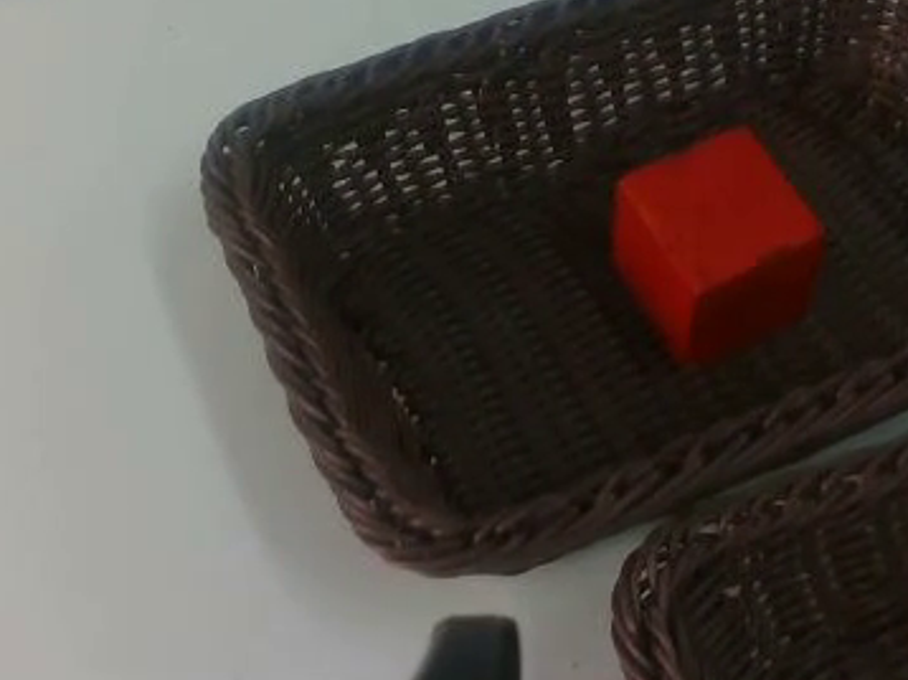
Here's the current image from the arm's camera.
grip width for the red cube (centimetres) = 7
